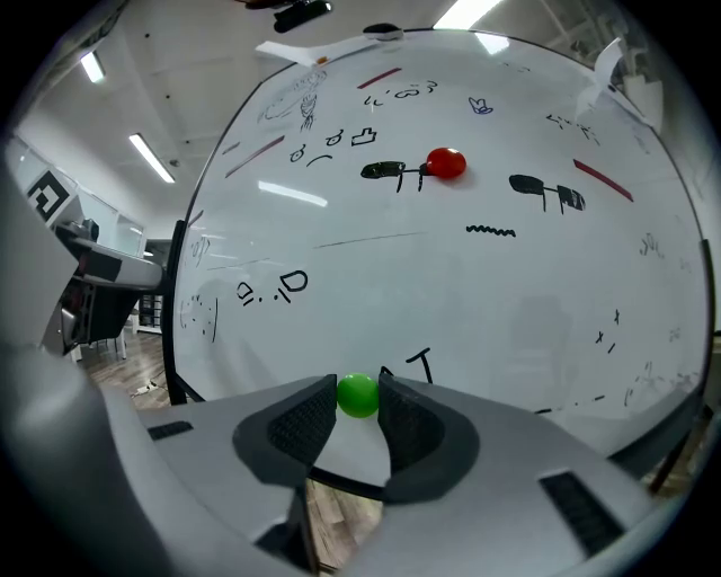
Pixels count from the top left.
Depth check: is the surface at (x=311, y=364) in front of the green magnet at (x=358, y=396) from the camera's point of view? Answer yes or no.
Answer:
No.
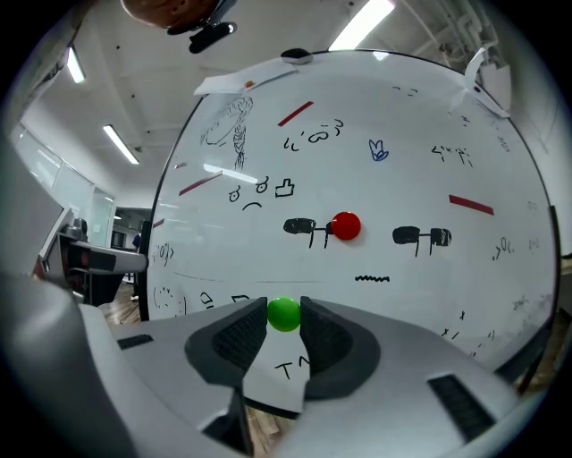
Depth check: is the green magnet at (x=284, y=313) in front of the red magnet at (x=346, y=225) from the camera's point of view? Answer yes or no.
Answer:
Yes.
